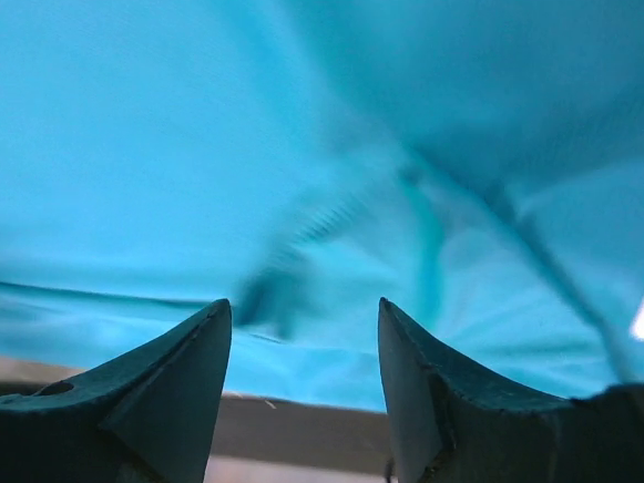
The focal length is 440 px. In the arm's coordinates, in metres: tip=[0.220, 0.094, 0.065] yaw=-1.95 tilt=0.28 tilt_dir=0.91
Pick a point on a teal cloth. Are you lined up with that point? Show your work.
Teal cloth: at (303, 157)
Where the gripper would land: (342, 204)
Offset right in the image ≈ -0.017 m
Offset up in the image ≈ 0.020 m
Image right, in the arm's axes = (cos(yaw), sin(yaw)) = (cos(-1.95), sin(-1.95)) = (-0.370, -0.929)
Image up, in the arm's axes = (-sin(yaw), cos(yaw)) = (0.929, -0.370)
Move = offset right × image right + offset up × image up = -0.017 × (-0.370, -0.929) + 0.020 × (0.929, -0.370) = (0.025, 0.008) m
New position = tip + move = (0.220, 0.094) + (0.025, 0.008) = (0.245, 0.102) m
Distance to move = √(0.025² + 0.008²) = 0.026 m
Lined up (within 0.02 m)? 0.026 ≥ 0.02, so no
